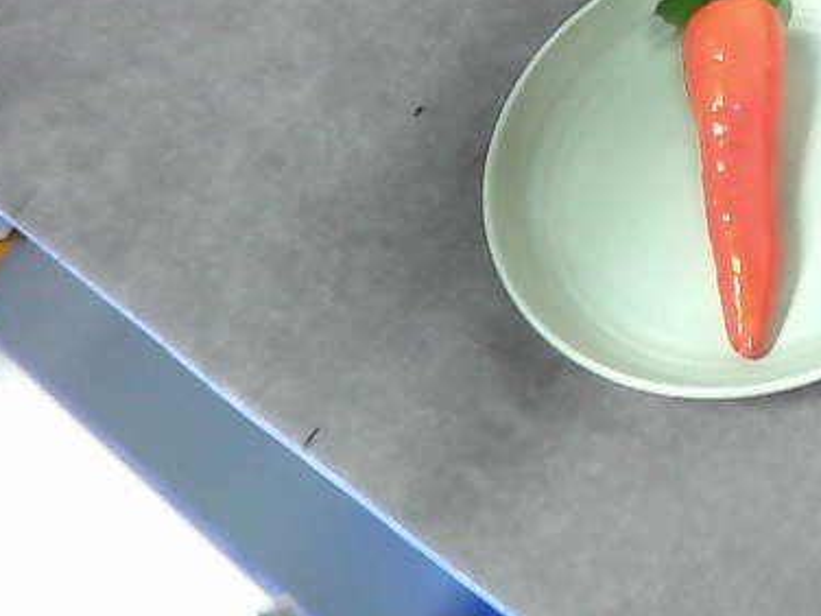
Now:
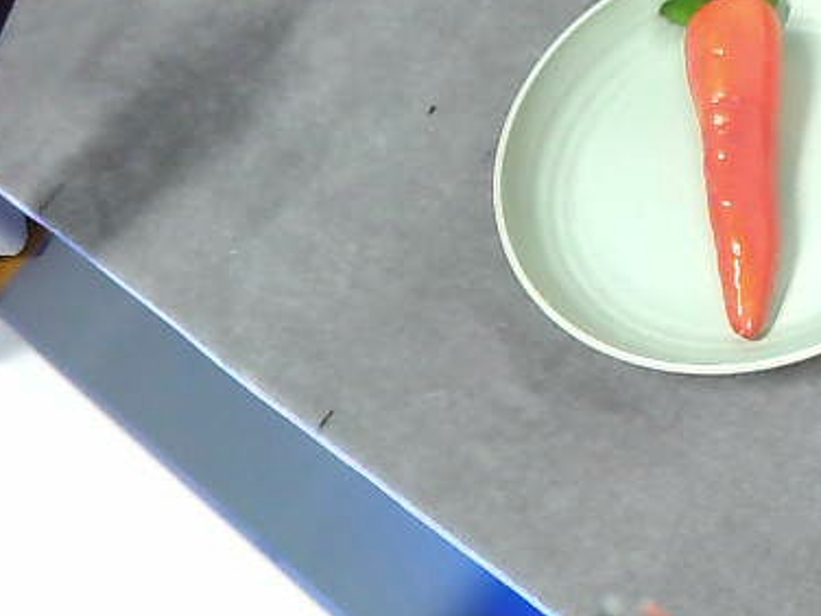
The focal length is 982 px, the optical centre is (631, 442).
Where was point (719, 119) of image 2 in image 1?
[719, 128]
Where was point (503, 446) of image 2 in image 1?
[494, 468]
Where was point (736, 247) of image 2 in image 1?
[737, 264]
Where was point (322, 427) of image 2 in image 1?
[307, 444]
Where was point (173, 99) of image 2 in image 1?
[151, 97]
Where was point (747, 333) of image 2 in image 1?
[748, 352]
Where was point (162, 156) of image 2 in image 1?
[140, 157]
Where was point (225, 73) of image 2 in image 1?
[205, 70]
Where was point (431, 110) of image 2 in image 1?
[417, 111]
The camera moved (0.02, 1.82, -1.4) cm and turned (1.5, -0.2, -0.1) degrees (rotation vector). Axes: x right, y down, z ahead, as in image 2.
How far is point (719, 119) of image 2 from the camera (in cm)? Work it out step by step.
Same point in image 1: (719, 128)
Lens distortion: small
Corrected for the turn = (719, 128) rotated by (-1.5, 0.2, 0.1) degrees = (722, 156)
Parallax in y = 156 - 119 = 37 px
Pixels from centre = 156 - 442 = -286 px
Depth = (focal length * move down - pixels from centre * move ahead) / parallax = (982 * 1.82 - (-286) * (-1.4)) / 37 = (1787.24 - 400.4) / 37 = 1386.84 / 37 = 37.5 cm
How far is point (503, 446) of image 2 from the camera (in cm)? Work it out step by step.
Same point in image 1: (494, 468)
Lens distortion: small
Corrected for the turn = (494, 468) rotated by (-1.5, 0.2, 0.1) degrees = (497, 493)
Parallax in y = 493 - 446 = 47 px
Pixels from centre = 493 - 442 = 51 px
Depth = (focal length * move down - pixels from centre * move ahead) / parallax = (982 * 1.82 - 51 * (-1.4)) / 47 = (1787.24 - (-71.4)) / 47 = 1858.64 / 47 = 39.5 cm
